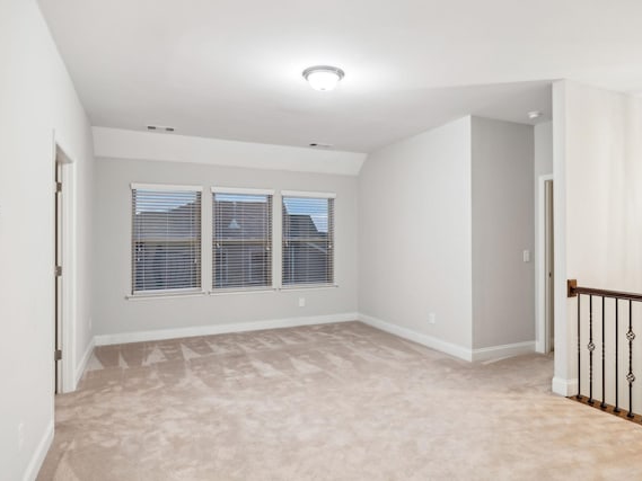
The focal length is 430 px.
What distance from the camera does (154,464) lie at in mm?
2535

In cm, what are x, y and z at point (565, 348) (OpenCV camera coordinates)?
(202, 89, 346)

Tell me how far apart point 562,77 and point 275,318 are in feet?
15.3

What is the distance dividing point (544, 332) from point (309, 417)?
3.13 m

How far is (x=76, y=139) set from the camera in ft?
13.0

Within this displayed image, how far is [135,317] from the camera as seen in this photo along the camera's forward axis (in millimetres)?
5609

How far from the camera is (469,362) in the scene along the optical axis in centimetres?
447

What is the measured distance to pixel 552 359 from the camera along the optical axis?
453 centimetres

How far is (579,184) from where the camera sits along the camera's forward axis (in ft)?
11.7

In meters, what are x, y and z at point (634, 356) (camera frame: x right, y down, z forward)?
(2.92, 1.08, 3.89)

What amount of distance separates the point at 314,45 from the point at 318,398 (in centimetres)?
271

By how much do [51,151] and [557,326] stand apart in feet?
13.3

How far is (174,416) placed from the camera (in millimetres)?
3227

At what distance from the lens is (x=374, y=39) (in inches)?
111

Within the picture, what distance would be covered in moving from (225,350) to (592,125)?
4419mm

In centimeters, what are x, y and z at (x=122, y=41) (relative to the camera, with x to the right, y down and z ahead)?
(-132, -133, 292)

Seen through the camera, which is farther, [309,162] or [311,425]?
[309,162]

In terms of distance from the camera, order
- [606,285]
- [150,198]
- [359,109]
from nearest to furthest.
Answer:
[606,285] < [359,109] < [150,198]

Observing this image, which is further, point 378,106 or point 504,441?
point 378,106

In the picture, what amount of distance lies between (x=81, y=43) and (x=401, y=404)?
137 inches

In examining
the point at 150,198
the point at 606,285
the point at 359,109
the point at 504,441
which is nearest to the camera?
the point at 504,441

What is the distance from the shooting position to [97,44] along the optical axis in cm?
297

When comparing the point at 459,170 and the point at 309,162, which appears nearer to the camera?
the point at 459,170
